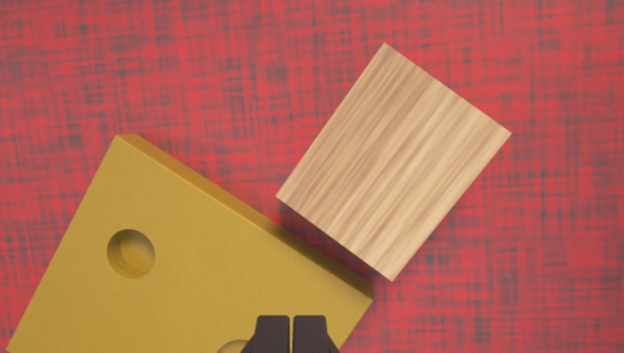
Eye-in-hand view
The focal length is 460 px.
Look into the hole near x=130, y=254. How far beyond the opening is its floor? about 1 cm
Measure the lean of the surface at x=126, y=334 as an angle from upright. about 90°
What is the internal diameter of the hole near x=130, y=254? about 2 cm
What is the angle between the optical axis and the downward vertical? about 11°
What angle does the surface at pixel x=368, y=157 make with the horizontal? about 0°
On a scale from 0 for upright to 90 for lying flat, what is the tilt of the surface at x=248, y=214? about 0°
